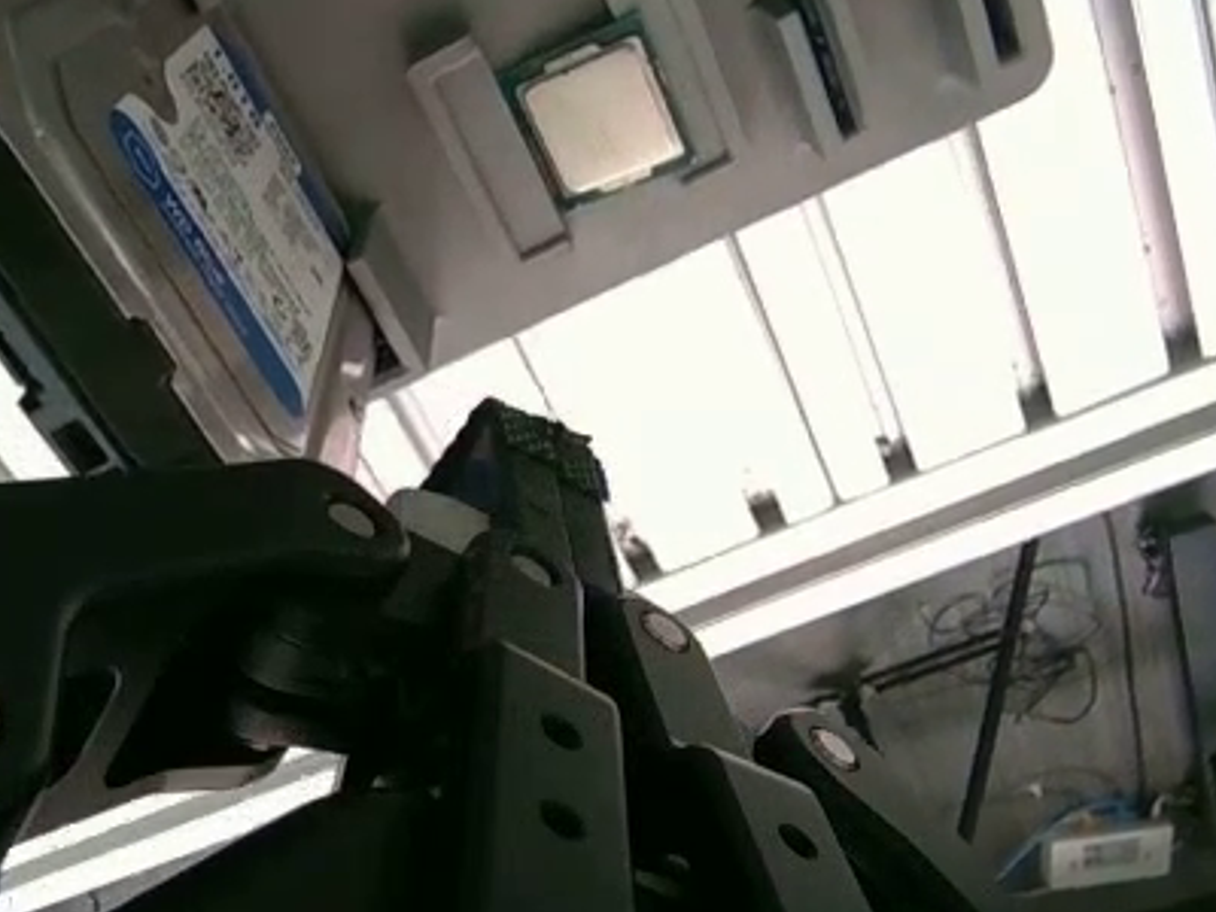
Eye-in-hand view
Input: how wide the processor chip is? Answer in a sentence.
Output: The real-world width of the processor chip is close to 3.1 cm.
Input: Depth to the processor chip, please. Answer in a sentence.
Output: From the viewpoint of this photo, the processor chip is 28.2 cm away.
